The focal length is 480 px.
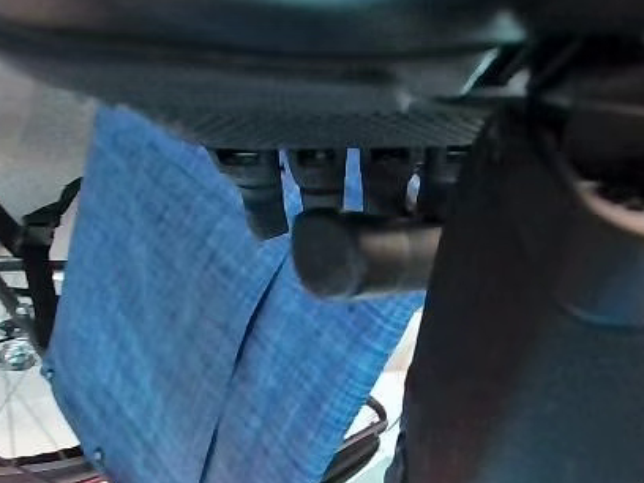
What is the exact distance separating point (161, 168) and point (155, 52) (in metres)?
0.377

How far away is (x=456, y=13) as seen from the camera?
0.152ft

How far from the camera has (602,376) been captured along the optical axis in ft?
0.143

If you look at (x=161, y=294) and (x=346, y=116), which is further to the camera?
(x=161, y=294)

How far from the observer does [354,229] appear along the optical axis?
116 millimetres

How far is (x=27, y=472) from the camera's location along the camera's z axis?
518 millimetres

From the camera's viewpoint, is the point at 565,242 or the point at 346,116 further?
the point at 346,116

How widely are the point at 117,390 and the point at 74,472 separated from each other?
0.188m

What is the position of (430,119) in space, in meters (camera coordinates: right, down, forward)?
(0.015, -0.016, 0.065)

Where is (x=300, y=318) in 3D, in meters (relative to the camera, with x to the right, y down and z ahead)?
(-0.012, 0.048, 0.304)

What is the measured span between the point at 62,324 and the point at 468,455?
1.776 feet

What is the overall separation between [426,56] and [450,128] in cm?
1.9

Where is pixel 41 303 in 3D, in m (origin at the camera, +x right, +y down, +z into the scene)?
(-0.344, 0.079, 0.629)

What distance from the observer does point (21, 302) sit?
76.3cm

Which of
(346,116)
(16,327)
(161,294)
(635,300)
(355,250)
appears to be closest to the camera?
(635,300)

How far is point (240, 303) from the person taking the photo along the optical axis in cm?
33.7

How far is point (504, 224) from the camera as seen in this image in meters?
0.051

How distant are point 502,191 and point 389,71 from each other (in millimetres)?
18

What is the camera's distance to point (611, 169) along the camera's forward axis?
50 mm

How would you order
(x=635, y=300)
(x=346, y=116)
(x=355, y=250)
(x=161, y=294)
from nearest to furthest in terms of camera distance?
1. (x=635, y=300)
2. (x=346, y=116)
3. (x=355, y=250)
4. (x=161, y=294)

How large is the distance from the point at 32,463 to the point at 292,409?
0.402 m

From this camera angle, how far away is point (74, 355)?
0.494 m

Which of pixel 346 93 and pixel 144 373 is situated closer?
pixel 346 93
